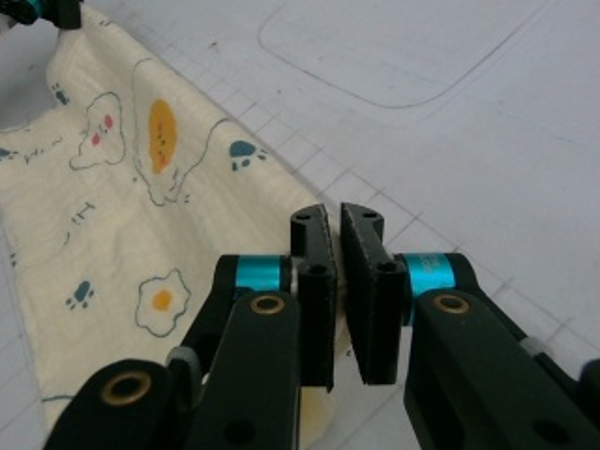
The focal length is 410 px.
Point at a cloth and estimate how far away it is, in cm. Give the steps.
Position in the image: (139, 188)
Endpoints: (24, 322), (208, 102)
Span in the image = √((208 − 24)² + (322 − 102)²) = 287 px
Actual span ≈ 13.9 cm
Distance = focal length × actual span ÷ span in the image = 410 × 13.9 ÷ 287 = 19.9 cm
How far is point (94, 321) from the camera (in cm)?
18.1
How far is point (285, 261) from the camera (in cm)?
8.8
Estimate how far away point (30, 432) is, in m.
0.164
